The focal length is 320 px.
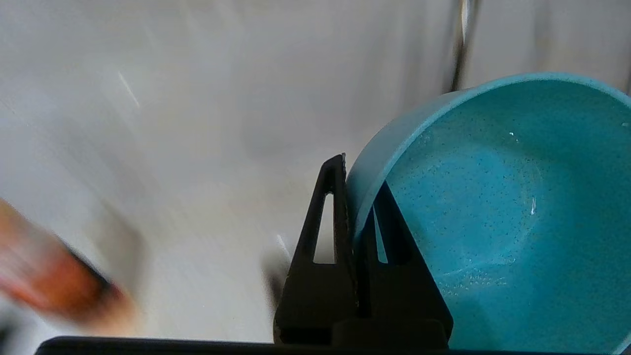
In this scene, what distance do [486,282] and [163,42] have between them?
0.350 metres

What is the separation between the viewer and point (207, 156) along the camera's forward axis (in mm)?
419

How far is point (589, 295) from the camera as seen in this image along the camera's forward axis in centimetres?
15.6

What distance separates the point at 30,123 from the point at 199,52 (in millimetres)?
200

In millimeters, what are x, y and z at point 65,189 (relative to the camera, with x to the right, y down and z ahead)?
(-320, 9, 405)

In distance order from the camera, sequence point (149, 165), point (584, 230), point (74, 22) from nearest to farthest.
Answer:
point (584, 230), point (74, 22), point (149, 165)

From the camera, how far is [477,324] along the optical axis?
0.554ft

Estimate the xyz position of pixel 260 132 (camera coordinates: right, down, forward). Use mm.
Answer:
(-74, -64, 416)

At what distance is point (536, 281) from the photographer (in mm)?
173

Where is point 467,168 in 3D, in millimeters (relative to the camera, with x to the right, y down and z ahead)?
(79, -7, 168)

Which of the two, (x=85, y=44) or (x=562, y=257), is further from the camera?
(x=85, y=44)

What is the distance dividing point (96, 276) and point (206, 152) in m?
0.183

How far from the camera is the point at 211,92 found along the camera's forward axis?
36.7cm

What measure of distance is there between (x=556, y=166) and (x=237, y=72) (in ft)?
1.020

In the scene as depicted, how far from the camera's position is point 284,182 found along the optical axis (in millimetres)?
467

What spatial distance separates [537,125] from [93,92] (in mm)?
395

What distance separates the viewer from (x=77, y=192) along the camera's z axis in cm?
41.0

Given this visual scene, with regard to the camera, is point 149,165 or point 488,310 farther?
point 149,165

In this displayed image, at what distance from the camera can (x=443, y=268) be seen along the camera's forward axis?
0.182 metres

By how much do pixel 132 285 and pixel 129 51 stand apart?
0.888ft

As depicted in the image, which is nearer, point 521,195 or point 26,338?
point 521,195

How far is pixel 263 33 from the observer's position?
0.344 meters

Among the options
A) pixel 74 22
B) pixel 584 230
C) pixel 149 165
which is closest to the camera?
pixel 584 230
